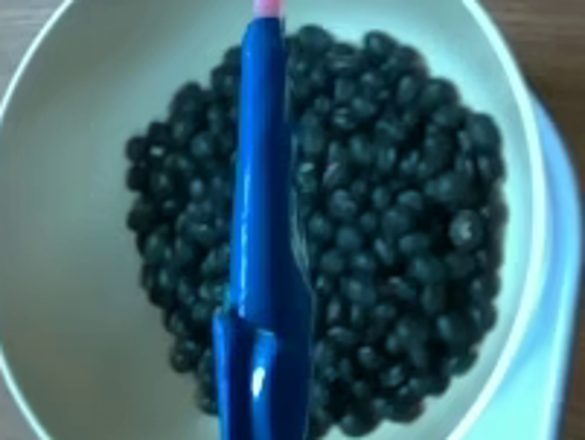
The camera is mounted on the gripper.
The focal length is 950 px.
The estimated depth of the spot at pixel <193, 342> from the camera is 12 inches.
The spot at pixel <21, 429> sits 16 inches from the camera.
Measured from the camera, the spot at pixel <365, 365> is 11 inches away.
Measured from the camera, the spot at pixel <487, 260> is 11 inches away.
From the viewpoint of this photo, the spot at pixel <554, 403> is 11 inches away.
Seen from the camera, the spot at pixel <112, 400> lies at a depth of 11 inches.
The spot at pixel <307, 187> lies at roughly 11 inches from the camera.
